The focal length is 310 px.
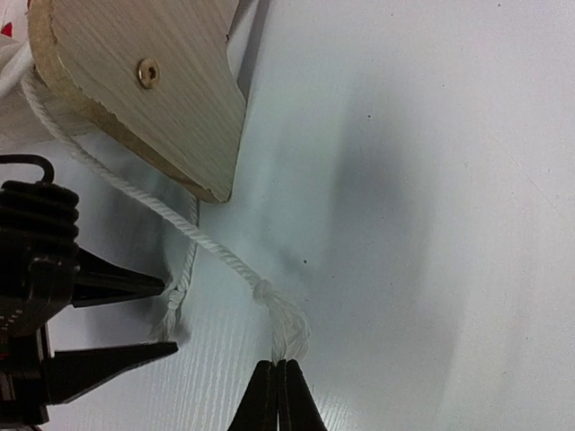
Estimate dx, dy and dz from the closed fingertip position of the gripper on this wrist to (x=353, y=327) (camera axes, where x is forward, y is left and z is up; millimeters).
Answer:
(59, -39, -7)

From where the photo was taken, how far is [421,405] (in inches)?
5.24

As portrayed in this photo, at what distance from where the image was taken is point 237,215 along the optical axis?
0.599ft

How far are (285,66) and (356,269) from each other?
0.483 feet

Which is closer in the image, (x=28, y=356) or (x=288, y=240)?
(x=28, y=356)

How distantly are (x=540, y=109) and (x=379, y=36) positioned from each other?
0.430 ft

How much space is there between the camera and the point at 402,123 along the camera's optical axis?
175 mm

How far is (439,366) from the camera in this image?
0.137 m

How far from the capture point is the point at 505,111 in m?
0.162

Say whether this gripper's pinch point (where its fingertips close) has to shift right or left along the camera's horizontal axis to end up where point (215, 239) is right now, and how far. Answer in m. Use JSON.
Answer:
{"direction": "left", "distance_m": 0.039}

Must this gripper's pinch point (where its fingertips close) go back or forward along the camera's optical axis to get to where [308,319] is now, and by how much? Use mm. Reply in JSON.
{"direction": "forward", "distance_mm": 66}

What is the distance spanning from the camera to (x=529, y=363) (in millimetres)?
123

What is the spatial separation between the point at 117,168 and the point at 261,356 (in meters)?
0.173

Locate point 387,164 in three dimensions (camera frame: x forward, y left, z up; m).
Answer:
(0.171, -0.062, 0.030)

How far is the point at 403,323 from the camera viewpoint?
148 mm

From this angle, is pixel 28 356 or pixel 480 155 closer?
pixel 28 356

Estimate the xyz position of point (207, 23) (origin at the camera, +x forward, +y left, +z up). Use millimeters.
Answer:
(130, 37, 96)

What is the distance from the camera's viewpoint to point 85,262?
0.138m

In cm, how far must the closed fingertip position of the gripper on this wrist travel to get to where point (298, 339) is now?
6.3

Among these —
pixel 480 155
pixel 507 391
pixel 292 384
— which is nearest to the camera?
pixel 292 384

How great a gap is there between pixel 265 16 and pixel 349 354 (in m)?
0.258

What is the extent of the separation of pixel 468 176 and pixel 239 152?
0.143 meters

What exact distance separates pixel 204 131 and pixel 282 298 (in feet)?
0.314

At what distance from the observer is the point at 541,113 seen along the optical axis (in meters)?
0.155

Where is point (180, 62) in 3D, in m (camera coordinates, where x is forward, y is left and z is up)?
(0.116, 0.043, 0.066)

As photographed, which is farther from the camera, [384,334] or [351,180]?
[351,180]

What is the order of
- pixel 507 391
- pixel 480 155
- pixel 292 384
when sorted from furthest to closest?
1. pixel 480 155
2. pixel 507 391
3. pixel 292 384
